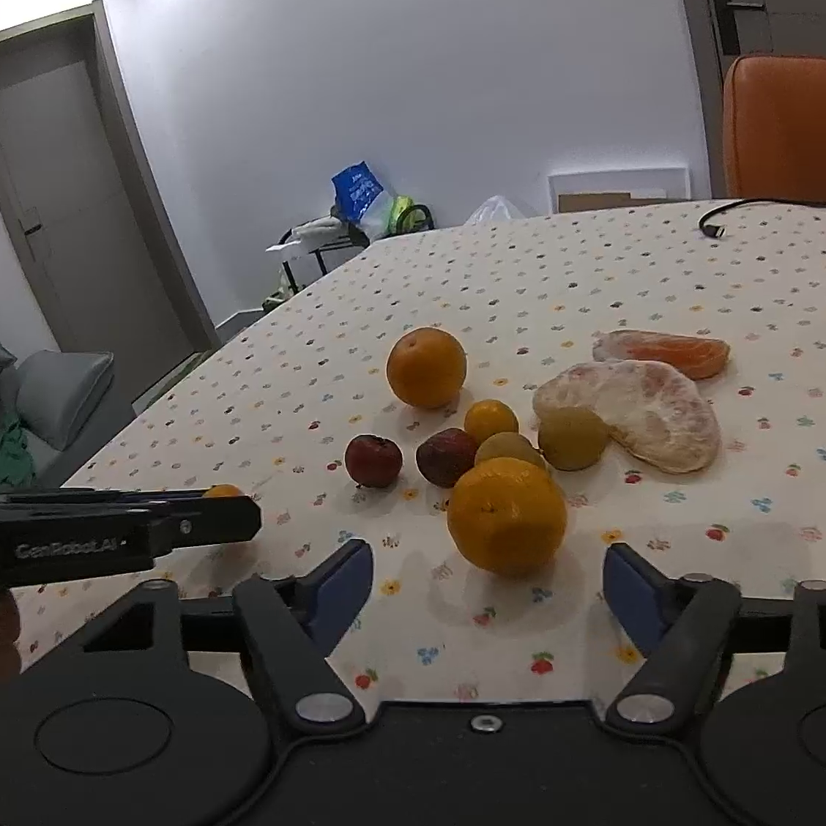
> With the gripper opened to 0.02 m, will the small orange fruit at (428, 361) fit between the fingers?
No
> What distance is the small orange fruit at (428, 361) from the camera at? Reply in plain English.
About 0.265 m.
